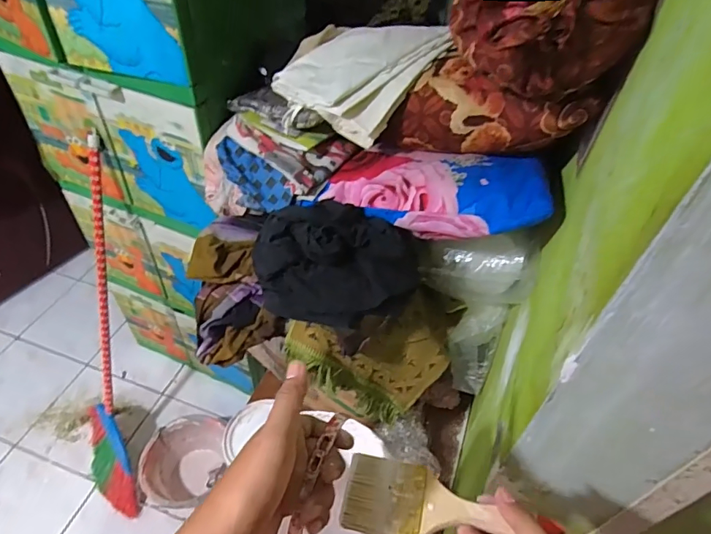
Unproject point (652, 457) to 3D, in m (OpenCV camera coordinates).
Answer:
(0.302, 0.194, 0.486)

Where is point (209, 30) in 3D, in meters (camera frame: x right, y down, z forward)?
(-0.251, -0.406, 0.820)

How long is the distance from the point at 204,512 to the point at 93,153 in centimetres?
95.4

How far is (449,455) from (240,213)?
70.1 cm

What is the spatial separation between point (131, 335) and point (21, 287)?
55.8 centimetres

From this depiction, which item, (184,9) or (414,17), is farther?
(414,17)

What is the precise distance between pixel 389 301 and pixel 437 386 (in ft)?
1.598

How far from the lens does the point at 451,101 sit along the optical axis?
2.371 feet

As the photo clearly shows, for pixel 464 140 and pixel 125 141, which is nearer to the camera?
pixel 464 140

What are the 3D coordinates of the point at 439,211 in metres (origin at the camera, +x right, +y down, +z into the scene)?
(0.129, -0.086, 0.731)

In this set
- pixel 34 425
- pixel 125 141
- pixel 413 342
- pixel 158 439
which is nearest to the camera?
pixel 413 342

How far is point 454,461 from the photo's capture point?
106.8 cm

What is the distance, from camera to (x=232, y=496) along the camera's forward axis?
1.005 feet

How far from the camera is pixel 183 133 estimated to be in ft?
3.005

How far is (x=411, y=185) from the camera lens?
29.61 inches

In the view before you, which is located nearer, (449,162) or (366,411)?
(449,162)

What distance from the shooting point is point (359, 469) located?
44.7 cm

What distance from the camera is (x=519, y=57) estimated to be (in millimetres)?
523

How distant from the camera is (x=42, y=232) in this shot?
1.885m

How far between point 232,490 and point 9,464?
1.575 metres

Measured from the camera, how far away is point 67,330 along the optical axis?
1865mm

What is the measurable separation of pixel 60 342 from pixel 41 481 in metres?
0.591

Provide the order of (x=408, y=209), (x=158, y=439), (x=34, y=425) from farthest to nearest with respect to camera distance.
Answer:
(x=34, y=425) → (x=158, y=439) → (x=408, y=209)
